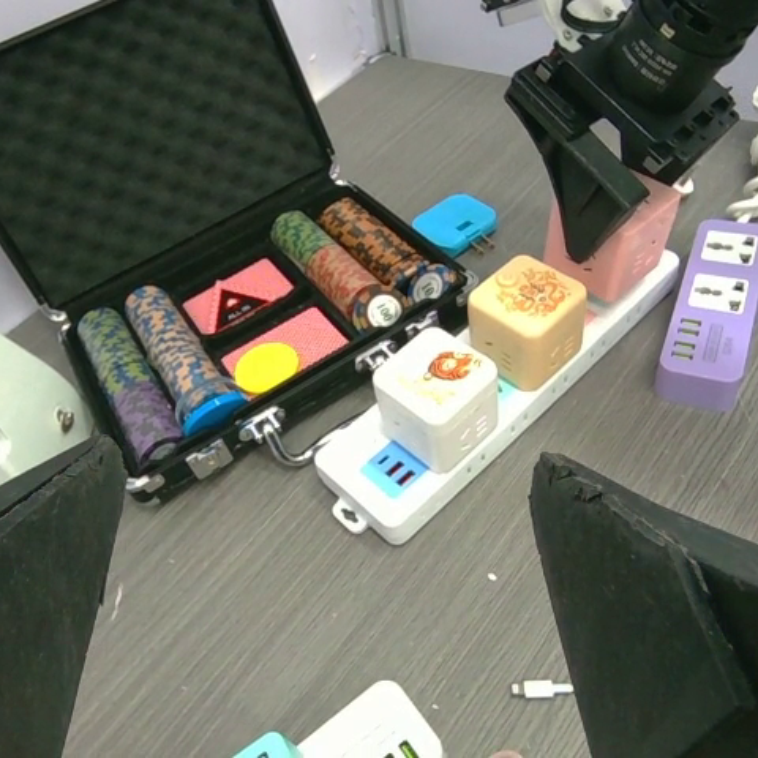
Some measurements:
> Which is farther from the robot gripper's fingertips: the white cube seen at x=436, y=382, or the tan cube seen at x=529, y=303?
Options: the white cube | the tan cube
the tan cube
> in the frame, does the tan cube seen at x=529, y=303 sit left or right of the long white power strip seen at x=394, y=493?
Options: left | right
right
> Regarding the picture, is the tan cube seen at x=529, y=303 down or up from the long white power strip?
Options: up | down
up
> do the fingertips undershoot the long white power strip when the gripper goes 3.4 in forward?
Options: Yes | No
Yes
